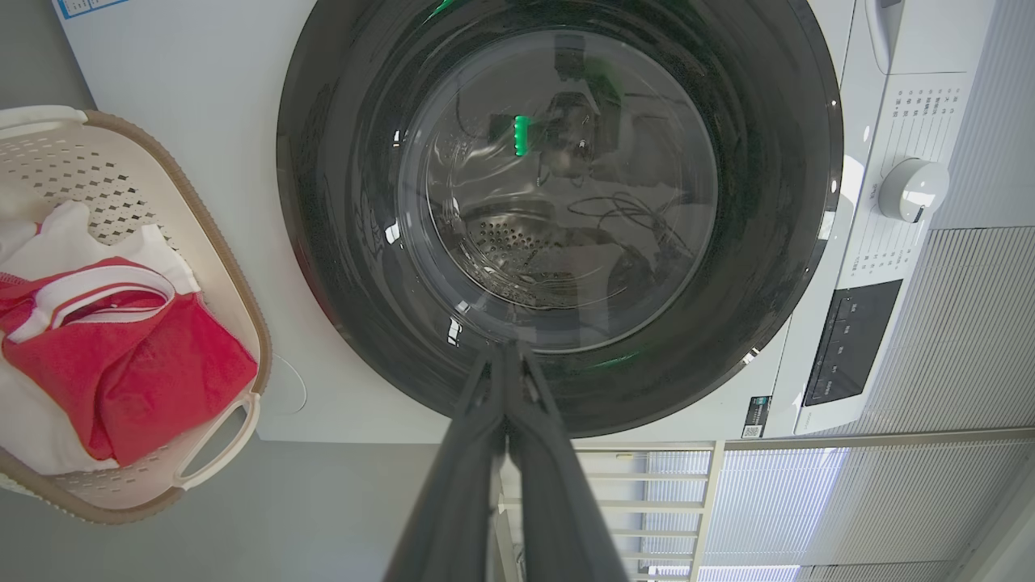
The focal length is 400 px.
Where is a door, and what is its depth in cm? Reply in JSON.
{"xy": [348, 243], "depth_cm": 34.7}
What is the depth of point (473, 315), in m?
0.412
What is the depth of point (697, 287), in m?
0.357
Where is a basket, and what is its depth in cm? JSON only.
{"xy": [227, 243], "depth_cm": 39.6}
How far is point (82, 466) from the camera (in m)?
0.281
